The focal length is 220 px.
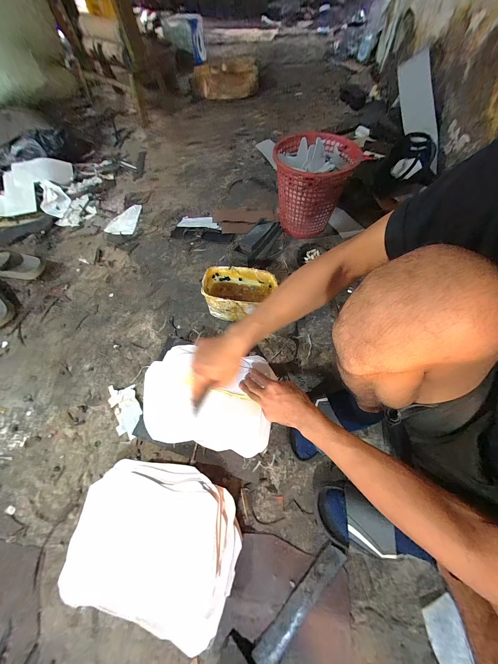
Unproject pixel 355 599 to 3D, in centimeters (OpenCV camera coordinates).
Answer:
(19.4, 48.6, 40.7)

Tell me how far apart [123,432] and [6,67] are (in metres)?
2.28

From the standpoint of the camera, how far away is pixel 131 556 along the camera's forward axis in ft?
1.32

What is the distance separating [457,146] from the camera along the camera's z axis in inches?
30.50

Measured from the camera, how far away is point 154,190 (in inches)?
40.40

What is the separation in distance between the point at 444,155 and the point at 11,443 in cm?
163.8

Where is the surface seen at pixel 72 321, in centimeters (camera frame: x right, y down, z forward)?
(-56.4, -3.4, 71.3)

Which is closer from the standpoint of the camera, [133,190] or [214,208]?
[214,208]

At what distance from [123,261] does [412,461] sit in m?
1.00

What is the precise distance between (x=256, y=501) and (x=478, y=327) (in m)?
0.52

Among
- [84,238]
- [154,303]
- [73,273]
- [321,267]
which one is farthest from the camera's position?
[84,238]

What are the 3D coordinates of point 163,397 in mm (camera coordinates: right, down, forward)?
(-197, 150, 514)

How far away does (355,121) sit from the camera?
1183 mm

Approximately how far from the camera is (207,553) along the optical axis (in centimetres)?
41.7

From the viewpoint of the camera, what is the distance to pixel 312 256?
76.7 centimetres

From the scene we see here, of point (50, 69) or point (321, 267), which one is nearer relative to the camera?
point (321, 267)

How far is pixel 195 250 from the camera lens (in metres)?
0.84

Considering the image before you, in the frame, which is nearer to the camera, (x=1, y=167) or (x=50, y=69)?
(x=1, y=167)

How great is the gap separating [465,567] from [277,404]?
0.27 metres

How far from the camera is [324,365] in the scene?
611mm

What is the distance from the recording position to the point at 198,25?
1.73m

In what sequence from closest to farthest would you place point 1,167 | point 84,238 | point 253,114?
point 84,238 < point 1,167 < point 253,114

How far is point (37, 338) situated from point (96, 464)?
0.43 meters
